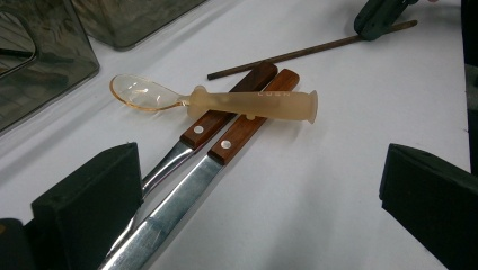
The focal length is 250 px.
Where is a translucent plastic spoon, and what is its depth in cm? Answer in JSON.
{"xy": [140, 92], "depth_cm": 15.8}
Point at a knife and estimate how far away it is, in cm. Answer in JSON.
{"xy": [150, 240], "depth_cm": 11.6}
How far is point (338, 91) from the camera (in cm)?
19.4
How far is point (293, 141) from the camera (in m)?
0.161
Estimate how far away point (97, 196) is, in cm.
6.3
